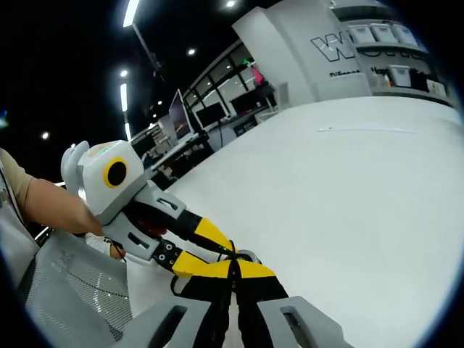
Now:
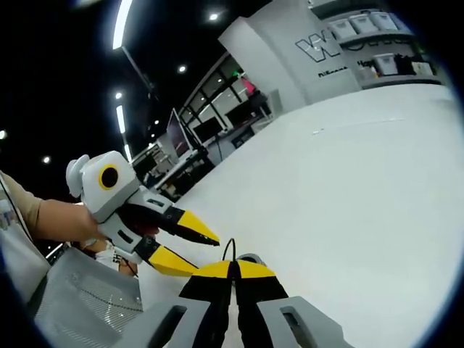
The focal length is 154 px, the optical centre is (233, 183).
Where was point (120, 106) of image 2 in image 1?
[124, 85]
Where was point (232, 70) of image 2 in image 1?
[242, 58]
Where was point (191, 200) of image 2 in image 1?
[188, 185]
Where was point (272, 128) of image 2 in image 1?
[277, 120]
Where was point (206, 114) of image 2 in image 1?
[210, 99]
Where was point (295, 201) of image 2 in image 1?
[296, 199]
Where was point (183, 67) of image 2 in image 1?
[193, 50]
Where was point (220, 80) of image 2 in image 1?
[228, 66]
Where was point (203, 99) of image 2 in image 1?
[209, 84]
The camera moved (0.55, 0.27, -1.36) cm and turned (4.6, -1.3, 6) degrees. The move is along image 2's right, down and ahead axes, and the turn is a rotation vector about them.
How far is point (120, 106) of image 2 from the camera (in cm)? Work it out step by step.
Match in image 1: (124, 85)
Lens distortion: too large to triangulate
Depth ≈ 175.8 cm
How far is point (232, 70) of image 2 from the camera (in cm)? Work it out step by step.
Match in image 1: (242, 58)
Lens distortion: too large to triangulate
Depth ≈ 268.5 cm
